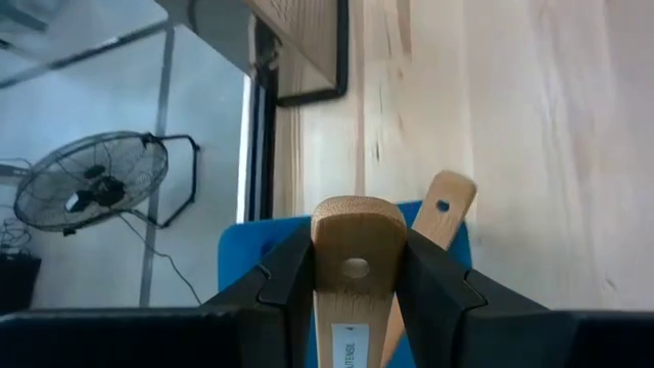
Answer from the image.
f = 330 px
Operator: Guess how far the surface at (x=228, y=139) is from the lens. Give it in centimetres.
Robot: approx. 153.4 centimetres
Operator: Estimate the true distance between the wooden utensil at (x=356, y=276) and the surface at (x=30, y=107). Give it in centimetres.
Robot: approx. 342.8 centimetres
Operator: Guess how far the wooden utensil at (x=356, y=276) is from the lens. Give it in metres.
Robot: approx. 0.093 metres
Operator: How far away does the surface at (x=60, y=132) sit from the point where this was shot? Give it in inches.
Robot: approx. 89.1 inches
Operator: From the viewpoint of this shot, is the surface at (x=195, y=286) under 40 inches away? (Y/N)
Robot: N
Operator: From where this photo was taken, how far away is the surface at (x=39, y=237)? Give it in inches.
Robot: approx. 84.3 inches
